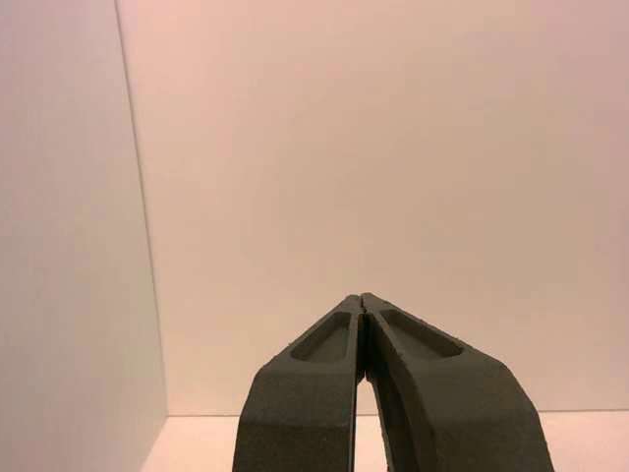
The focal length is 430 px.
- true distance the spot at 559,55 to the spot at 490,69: 6.3 cm
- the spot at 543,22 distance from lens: 37.2 cm
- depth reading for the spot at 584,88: 38.4 cm
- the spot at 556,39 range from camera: 37.5 cm
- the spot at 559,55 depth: 37.8 cm
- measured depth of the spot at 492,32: 37.7 cm
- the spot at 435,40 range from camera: 38.3 cm
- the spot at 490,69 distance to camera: 38.6 cm
